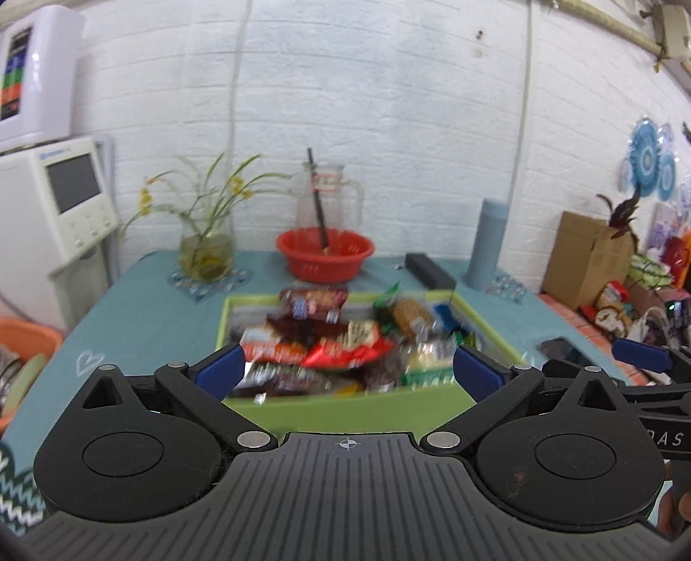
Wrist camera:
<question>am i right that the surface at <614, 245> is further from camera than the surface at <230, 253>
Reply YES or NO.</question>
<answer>YES.</answer>
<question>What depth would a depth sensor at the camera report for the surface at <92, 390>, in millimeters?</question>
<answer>~65 millimetres.</answer>
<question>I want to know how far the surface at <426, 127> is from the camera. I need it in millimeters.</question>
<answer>~649 millimetres.</answer>
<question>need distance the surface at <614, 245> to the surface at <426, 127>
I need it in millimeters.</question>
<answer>~622 millimetres.</answer>
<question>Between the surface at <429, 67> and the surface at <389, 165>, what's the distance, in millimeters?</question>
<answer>~249 millimetres.</answer>
